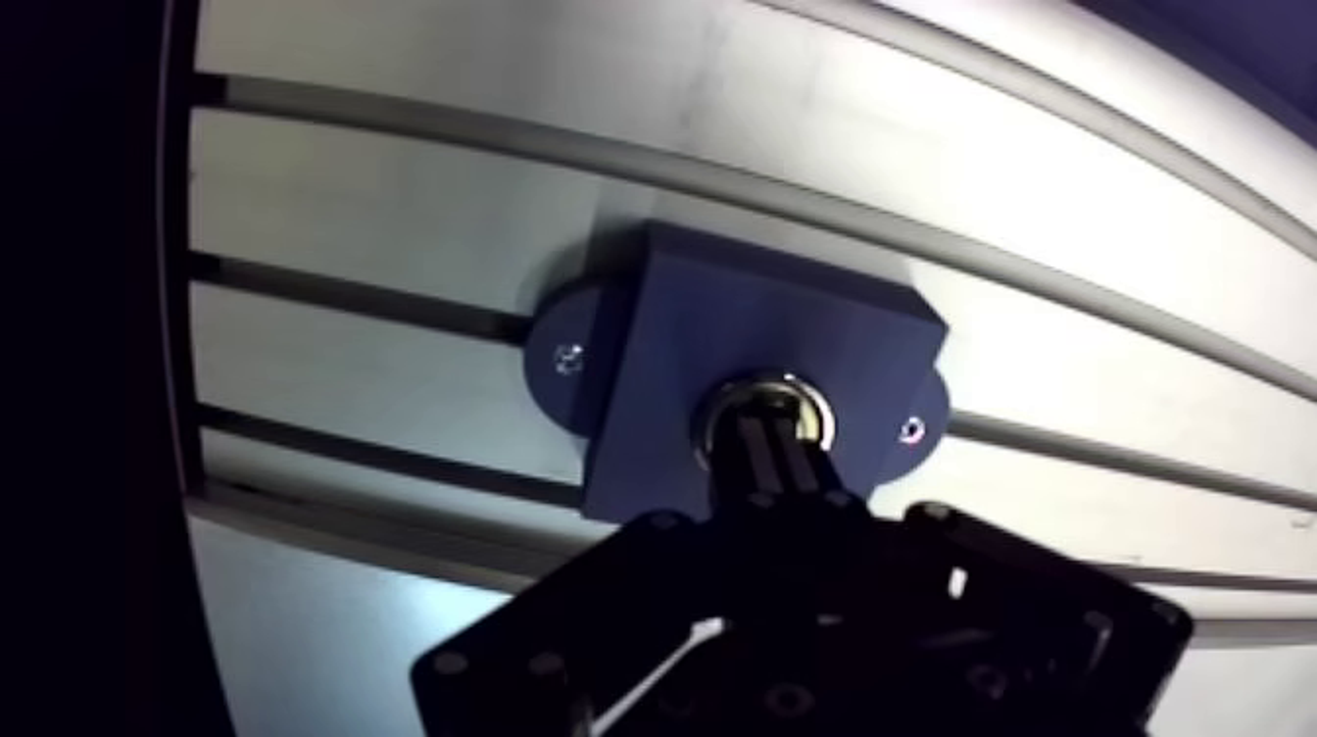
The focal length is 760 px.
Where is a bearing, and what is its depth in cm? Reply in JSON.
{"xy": [733, 400], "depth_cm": 17.4}
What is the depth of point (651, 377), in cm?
17.5
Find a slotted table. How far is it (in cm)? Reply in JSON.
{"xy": [392, 196], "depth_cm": 17.7}
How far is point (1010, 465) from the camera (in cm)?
22.0
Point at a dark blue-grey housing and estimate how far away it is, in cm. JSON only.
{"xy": [686, 334], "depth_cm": 16.9}
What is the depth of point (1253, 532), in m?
0.245
